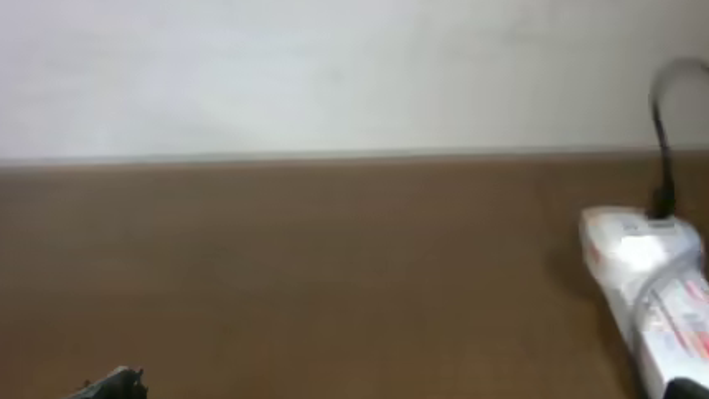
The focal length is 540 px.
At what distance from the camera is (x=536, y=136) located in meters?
0.60

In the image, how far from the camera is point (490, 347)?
34.2 centimetres

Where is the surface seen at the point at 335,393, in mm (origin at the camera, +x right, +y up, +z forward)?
(-10, -116, 322)

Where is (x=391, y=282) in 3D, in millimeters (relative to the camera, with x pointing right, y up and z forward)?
(30, -65, 415)

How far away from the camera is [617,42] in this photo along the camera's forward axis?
542 millimetres

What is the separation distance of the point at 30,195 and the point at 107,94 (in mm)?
137

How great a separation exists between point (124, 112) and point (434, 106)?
0.36 metres

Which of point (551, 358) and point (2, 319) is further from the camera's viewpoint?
point (2, 319)

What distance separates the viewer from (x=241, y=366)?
348 millimetres

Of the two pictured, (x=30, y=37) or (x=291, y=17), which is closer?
(x=291, y=17)

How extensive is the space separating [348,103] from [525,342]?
0.36m

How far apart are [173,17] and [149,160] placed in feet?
0.58

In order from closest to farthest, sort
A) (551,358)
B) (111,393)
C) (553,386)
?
(111,393), (553,386), (551,358)

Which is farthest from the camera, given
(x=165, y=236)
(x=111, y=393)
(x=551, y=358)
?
(x=165, y=236)

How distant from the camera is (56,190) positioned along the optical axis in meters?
0.62

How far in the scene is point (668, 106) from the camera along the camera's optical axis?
0.57 m

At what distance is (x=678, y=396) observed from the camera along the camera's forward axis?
0.272 feet

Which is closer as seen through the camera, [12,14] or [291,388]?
[291,388]

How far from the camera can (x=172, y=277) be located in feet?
1.46

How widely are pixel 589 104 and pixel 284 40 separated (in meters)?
0.34

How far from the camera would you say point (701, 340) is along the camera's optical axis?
0.959 feet

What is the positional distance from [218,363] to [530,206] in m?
0.31

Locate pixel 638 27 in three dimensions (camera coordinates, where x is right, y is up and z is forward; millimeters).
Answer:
(298, 181, 533)
